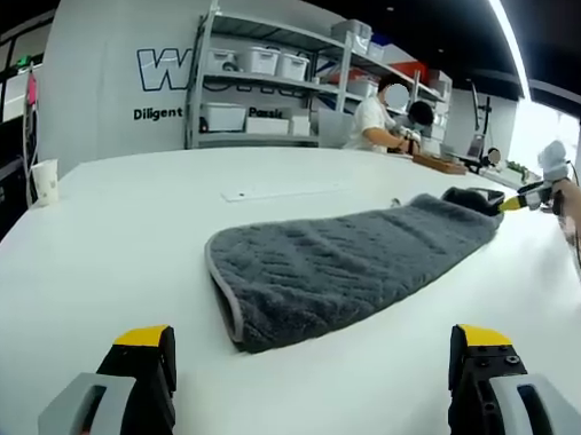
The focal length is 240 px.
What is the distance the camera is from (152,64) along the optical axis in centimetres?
179.4

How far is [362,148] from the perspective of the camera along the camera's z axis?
150.8cm

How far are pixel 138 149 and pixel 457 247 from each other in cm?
265.3

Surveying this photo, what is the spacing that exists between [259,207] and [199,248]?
0.145 m

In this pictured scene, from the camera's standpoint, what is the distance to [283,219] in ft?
1.158

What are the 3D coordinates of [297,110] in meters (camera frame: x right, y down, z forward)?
(0.065, -1.272, 2.694)

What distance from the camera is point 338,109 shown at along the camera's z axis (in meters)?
2.394

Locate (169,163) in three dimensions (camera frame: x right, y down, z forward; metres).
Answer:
(-0.369, -0.164, 0.658)

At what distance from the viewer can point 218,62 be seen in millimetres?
1749

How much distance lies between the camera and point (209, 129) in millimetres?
2092

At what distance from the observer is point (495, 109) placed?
12.082 ft

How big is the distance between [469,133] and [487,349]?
250.74 inches

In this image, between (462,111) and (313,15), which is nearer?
(313,15)

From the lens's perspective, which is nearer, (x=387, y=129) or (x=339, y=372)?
(x=339, y=372)

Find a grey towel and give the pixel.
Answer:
(345,267)

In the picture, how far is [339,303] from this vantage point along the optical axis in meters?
0.182

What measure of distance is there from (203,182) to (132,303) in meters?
0.359

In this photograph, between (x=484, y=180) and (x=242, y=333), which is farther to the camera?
(x=484, y=180)

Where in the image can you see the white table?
(110, 246)
